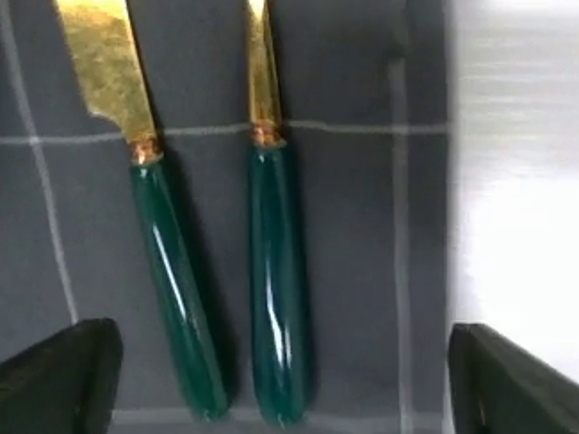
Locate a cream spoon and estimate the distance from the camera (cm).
This image doesn't seem to have a cream spoon in it.

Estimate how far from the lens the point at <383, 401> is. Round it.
20 cm.

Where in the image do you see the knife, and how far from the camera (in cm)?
<123, 120>, 17 cm

